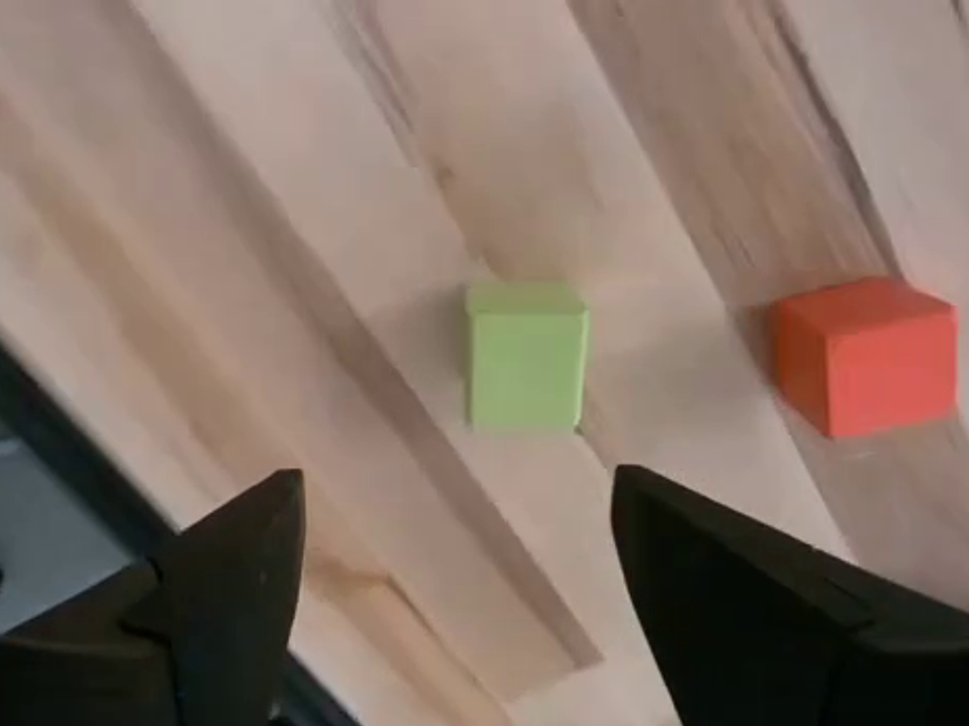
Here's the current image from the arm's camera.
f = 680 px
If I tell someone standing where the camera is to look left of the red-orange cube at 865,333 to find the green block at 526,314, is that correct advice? Yes.
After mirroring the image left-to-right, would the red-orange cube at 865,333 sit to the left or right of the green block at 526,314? Left.
